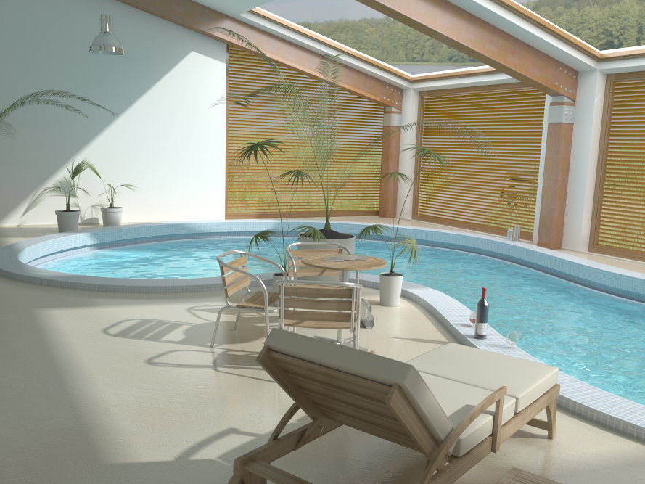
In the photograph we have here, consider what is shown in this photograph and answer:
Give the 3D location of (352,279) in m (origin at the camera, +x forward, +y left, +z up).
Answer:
(7.78, -0.37, -0.45)

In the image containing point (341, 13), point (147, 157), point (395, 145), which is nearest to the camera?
point (147, 157)

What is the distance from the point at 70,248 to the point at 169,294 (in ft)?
14.6

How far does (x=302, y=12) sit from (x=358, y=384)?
19.7 meters

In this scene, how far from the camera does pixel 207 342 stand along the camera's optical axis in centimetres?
533

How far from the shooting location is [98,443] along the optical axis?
11.4ft

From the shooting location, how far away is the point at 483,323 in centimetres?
538

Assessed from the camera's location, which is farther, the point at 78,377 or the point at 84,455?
the point at 78,377

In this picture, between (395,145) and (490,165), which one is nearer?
(490,165)

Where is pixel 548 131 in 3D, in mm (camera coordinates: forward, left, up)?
(11233, -3931, 1919)

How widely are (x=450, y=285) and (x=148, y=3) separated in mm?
7781

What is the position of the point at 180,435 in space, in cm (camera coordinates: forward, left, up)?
(361, 80, -109)

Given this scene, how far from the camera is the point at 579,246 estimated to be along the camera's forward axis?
11105 millimetres

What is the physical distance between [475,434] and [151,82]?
11.4 metres

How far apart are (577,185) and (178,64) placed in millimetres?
7925

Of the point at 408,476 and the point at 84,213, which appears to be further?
the point at 84,213

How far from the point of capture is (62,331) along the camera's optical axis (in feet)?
18.0

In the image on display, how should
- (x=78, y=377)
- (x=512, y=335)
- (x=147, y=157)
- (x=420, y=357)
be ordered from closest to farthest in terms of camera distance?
(x=420, y=357)
(x=78, y=377)
(x=512, y=335)
(x=147, y=157)

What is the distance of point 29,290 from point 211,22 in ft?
25.2

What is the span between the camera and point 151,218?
13.1m

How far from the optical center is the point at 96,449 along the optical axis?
340 cm

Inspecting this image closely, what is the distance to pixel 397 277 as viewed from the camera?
6714 millimetres

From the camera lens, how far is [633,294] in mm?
8670
